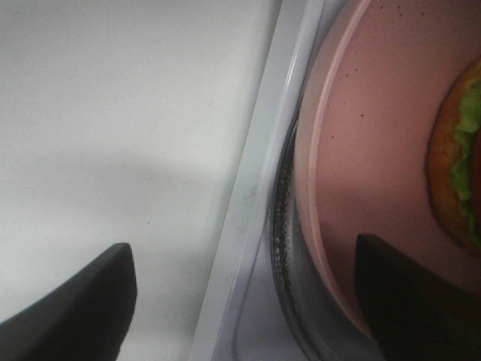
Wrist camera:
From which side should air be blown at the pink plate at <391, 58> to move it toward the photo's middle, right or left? Right.
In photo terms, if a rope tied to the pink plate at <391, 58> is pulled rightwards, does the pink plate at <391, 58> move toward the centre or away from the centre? Away from the centre.
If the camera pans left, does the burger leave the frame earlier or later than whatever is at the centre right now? Earlier.
